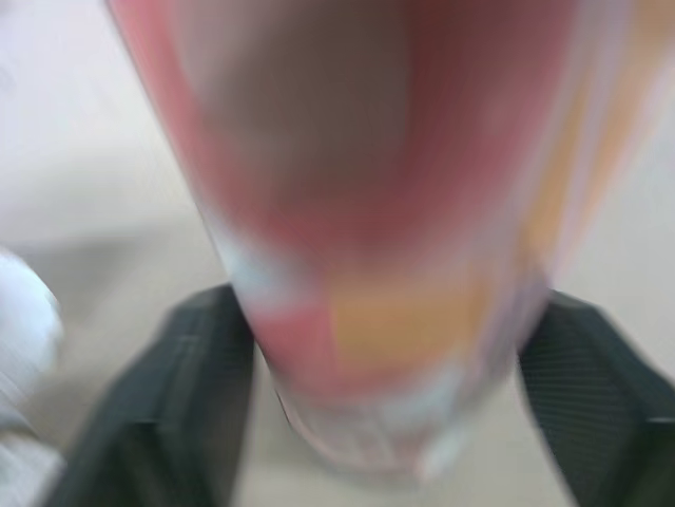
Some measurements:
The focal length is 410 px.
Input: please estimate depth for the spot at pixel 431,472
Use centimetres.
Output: 8.0
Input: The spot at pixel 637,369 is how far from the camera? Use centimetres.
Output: 6.3
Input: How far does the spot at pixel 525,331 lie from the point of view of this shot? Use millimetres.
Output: 73
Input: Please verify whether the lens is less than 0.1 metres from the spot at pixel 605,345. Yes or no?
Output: yes
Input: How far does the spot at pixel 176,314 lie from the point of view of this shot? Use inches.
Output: 2.5
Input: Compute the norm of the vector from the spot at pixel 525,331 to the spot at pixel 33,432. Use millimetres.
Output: 121
